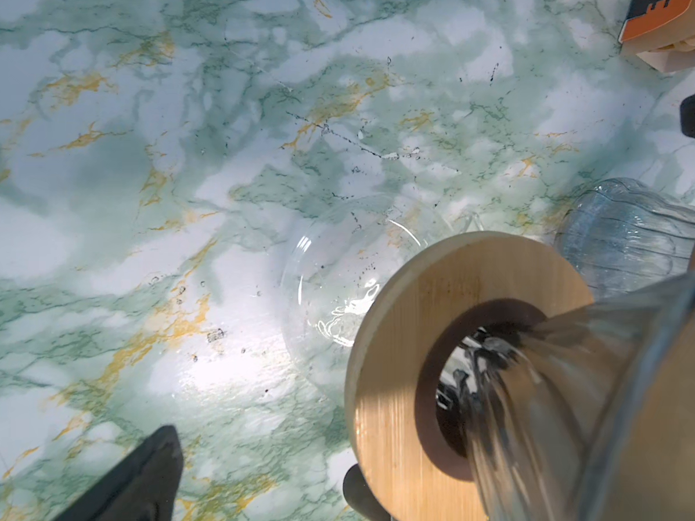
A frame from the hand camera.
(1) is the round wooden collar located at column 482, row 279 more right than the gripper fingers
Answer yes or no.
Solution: Yes.
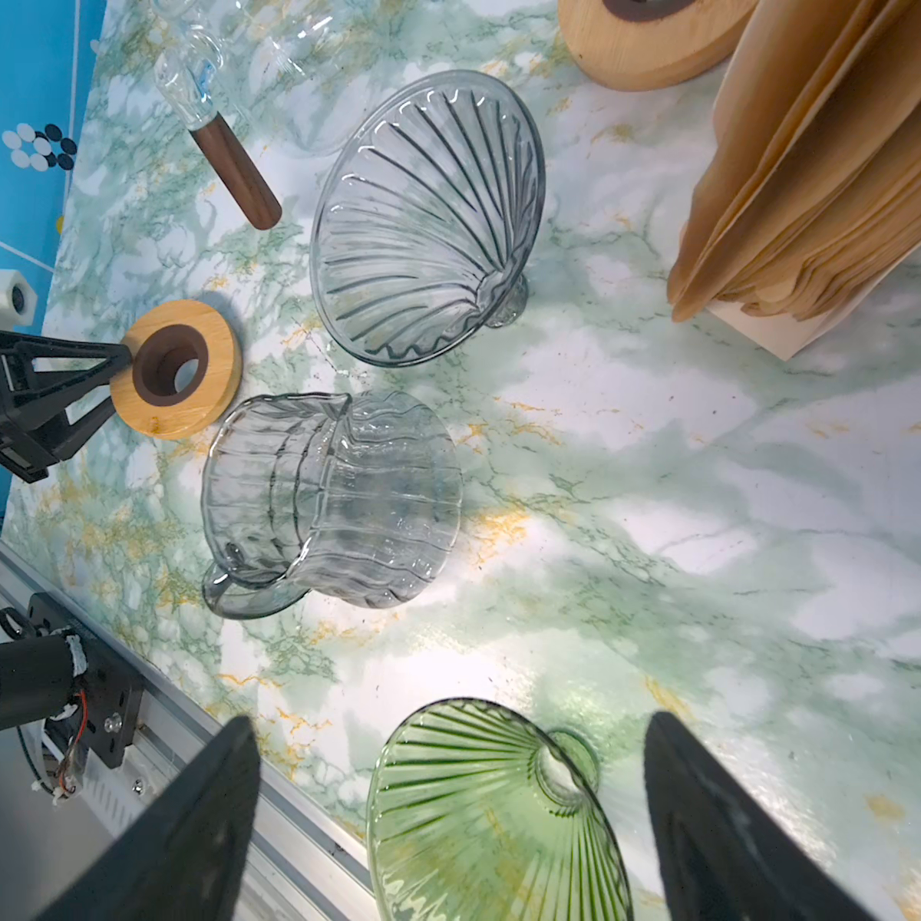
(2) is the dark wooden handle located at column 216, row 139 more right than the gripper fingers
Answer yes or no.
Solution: No.
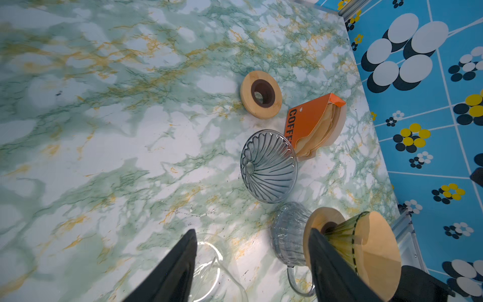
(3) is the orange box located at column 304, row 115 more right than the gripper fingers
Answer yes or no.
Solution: Yes.
